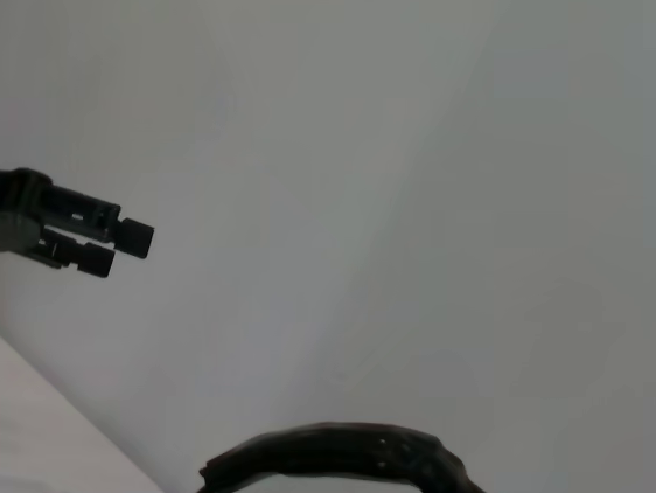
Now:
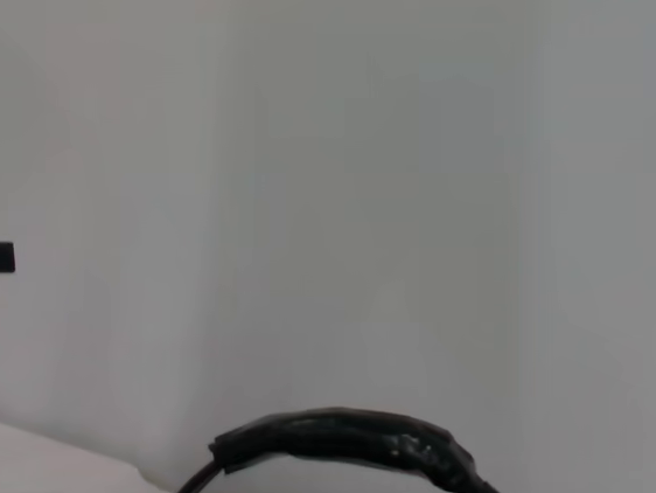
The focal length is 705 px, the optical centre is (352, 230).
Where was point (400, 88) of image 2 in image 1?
[610, 231]
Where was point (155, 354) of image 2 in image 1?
[240, 394]
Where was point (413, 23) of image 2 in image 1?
[652, 170]
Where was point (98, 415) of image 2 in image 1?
[160, 429]
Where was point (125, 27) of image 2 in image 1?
[343, 68]
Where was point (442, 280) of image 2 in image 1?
[583, 460]
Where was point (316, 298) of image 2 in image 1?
[429, 413]
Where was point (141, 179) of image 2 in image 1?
[298, 216]
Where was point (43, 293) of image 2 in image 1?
[160, 287]
